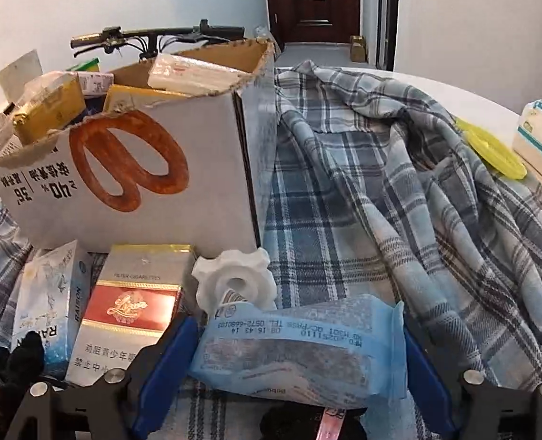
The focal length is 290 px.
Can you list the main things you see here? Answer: open box with packages, plaid cloth, small cartons, white knob, shiny packet
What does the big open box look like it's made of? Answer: cardboard
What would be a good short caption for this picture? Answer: Gripper reaching for a packet on plaid cloth
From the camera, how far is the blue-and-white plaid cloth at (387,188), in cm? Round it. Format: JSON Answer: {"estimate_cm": 18}
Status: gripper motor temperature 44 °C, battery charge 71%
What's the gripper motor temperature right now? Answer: 44 °C
